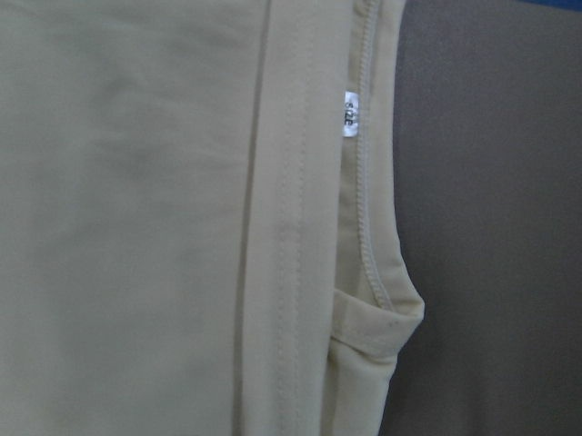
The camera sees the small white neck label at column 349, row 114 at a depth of 7 in.
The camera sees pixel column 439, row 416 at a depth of 7 in.
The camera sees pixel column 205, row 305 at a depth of 6 in.
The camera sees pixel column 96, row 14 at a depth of 7 in.
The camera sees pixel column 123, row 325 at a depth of 6 in.
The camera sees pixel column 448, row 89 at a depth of 7 in.
